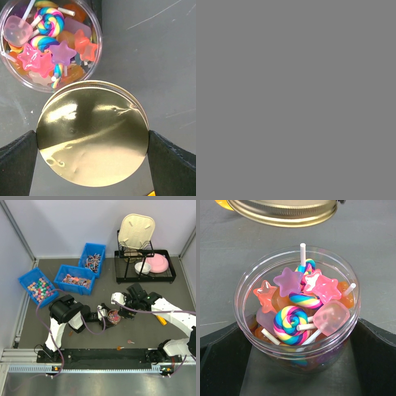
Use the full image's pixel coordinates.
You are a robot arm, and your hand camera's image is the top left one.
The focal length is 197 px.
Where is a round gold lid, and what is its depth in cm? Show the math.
Location: (92, 133)
Edges: (36, 133), (148, 133)
Size in the image = 148 - 36 = 112 px
True size ~ 8.0 cm
Distance from the camera = focal length * true size / size in the image = 197 * 8.0 / 112 = 14.1 cm
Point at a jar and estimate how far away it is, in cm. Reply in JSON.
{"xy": [48, 38], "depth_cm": 15.9}
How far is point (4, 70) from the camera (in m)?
0.211
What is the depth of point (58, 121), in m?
0.135
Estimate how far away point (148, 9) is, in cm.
21.5
